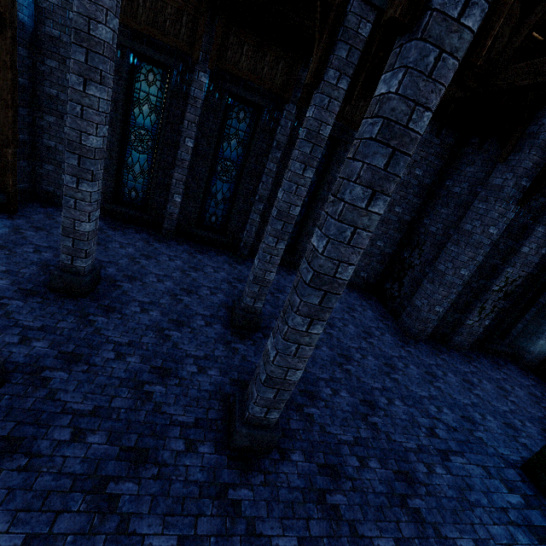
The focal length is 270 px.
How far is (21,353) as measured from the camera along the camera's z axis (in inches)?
174

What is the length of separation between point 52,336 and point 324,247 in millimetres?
5098

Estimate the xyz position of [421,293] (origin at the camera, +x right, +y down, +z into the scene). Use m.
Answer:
(5.38, 0.75, 9.86)

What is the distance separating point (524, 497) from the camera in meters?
5.40

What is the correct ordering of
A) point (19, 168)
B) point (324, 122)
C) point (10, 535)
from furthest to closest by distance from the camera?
point (19, 168), point (324, 122), point (10, 535)

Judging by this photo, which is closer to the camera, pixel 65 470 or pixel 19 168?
pixel 65 470

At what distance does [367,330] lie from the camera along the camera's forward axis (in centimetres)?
940

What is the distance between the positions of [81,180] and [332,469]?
6751mm

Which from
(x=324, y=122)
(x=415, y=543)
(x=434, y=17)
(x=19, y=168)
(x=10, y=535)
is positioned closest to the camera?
(x=434, y=17)

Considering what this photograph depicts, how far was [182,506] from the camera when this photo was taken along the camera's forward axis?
11.1 ft

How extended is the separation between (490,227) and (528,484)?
21.5 feet

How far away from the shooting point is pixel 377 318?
10.6 meters

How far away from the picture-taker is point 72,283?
5.82m

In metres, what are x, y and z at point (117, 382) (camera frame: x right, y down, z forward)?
(-2.59, 1.83, 4.55)

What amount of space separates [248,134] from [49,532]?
10.5m

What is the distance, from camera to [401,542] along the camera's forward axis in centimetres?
389

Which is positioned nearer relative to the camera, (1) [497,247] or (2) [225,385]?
(2) [225,385]

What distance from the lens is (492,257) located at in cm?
924

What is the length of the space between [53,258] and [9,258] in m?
0.80

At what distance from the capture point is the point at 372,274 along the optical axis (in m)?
12.5

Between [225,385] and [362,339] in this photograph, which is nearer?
[225,385]

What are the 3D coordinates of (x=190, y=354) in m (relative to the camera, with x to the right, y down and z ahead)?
(-1.71, 1.69, 5.66)

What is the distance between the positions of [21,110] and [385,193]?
10.7 meters
